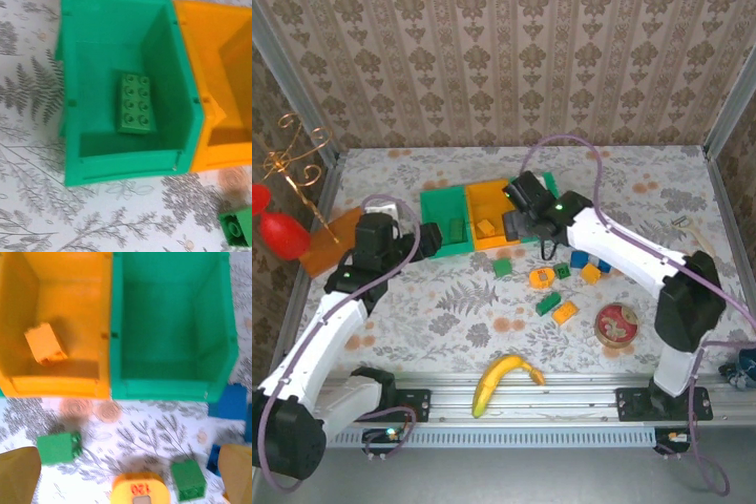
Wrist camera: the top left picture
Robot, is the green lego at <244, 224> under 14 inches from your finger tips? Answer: yep
